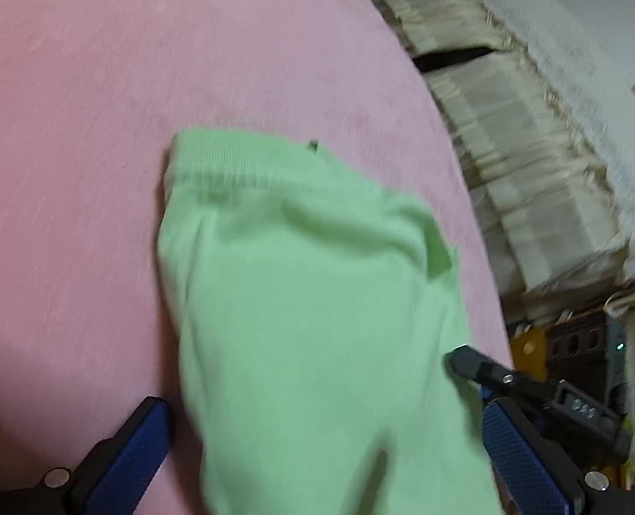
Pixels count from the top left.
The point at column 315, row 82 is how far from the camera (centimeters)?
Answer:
29 centimeters
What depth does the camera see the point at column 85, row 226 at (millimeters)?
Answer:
108 millimeters
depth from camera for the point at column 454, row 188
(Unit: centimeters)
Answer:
47 centimeters
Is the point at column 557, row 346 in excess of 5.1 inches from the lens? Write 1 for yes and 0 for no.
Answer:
1
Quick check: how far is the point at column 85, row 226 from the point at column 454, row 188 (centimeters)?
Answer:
45 centimeters
